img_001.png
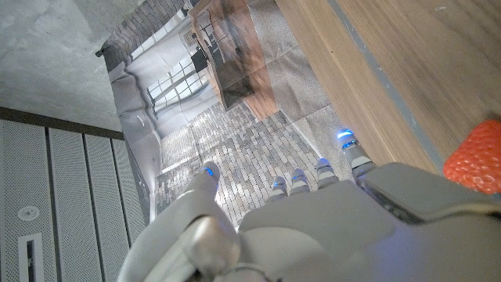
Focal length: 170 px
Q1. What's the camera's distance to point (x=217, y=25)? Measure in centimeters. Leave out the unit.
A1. 65.5

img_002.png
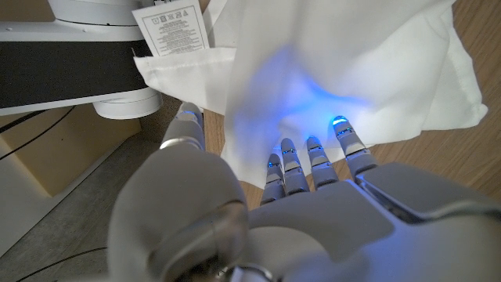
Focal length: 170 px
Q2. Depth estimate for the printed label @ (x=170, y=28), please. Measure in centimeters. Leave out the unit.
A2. 14.3

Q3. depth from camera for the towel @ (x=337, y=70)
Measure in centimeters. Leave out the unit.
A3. 14.0

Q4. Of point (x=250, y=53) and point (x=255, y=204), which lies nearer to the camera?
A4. point (x=250, y=53)

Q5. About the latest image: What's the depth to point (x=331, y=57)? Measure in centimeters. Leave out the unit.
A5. 13.3

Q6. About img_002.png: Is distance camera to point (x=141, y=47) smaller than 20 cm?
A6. No

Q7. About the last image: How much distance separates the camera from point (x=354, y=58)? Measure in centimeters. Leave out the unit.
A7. 13.8

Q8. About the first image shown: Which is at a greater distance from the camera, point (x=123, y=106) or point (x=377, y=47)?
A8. point (x=123, y=106)

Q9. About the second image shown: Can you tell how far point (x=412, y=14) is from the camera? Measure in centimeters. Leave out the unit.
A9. 12.6

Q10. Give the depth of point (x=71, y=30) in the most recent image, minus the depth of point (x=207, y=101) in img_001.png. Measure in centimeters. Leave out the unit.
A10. -35.9

